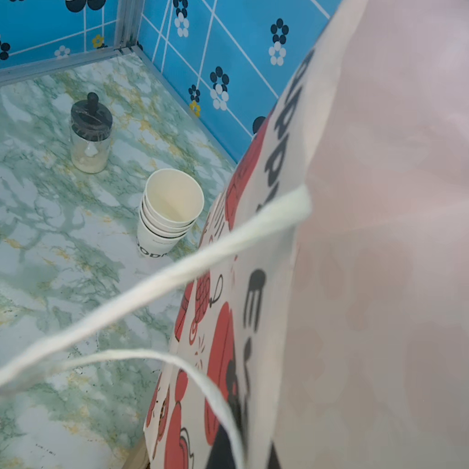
Ignore everything else; how wide is the black lid @ x=90, y=115?
A) 6.6 centimetres B) 3.1 centimetres C) 2.1 centimetres D) 4.5 centimetres
A

how far away is the black lid @ x=90, y=115 from the camera in this shot
A) 49.3 centimetres B) 102.7 centimetres
A

